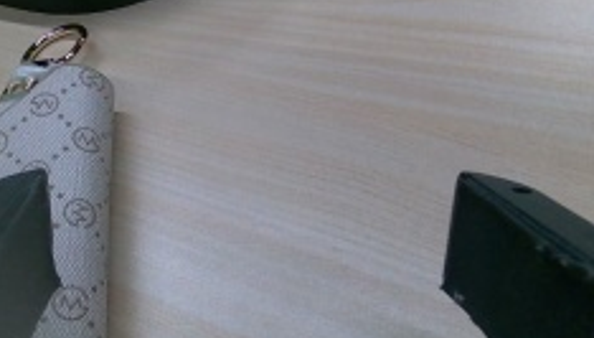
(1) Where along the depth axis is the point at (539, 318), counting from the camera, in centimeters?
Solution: Depth: 8.0 centimeters.
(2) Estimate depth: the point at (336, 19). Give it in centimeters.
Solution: Close to 19.7 centimeters.
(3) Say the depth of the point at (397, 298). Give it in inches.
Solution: Estimated at 5.7 inches.
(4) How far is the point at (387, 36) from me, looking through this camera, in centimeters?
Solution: It's 19.0 centimeters away.
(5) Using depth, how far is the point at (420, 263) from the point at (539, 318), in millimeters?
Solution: Estimated: 71 millimeters.
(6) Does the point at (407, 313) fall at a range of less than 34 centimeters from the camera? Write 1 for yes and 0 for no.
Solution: 1
